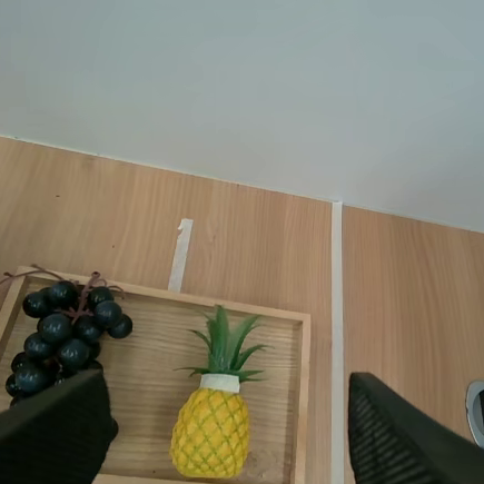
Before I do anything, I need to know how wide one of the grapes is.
22 mm.
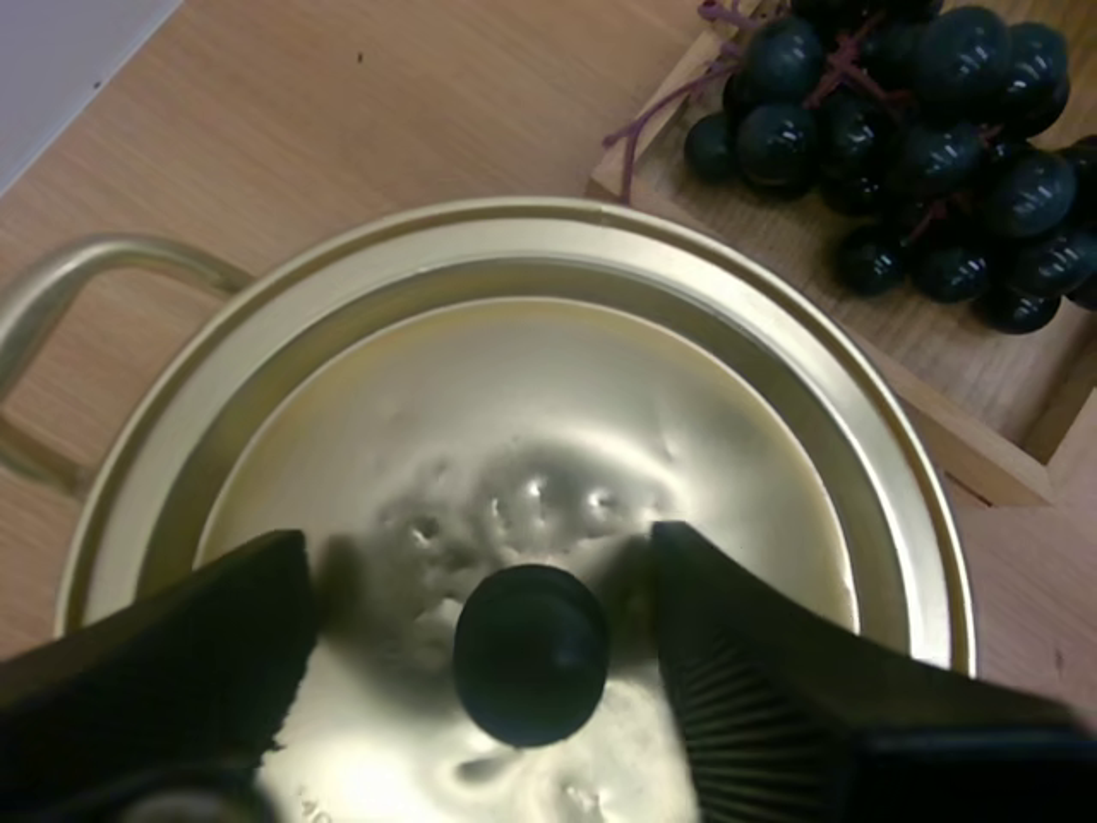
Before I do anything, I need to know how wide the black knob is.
24 mm.
